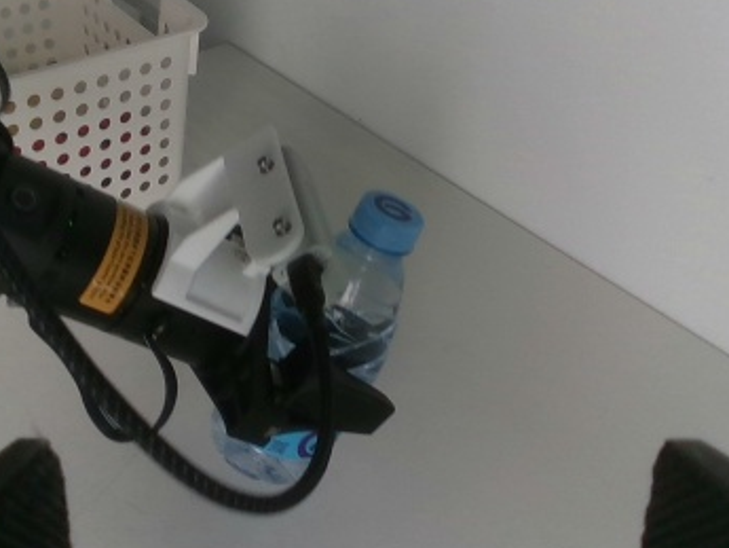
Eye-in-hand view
Q: How far across, left or right, is the bottle from the jaws?
A: Close to 0.7 inches right.
Q: After a 20 inches push forward along its pointing axis, is the end effector still shy of the bottle?
A: No
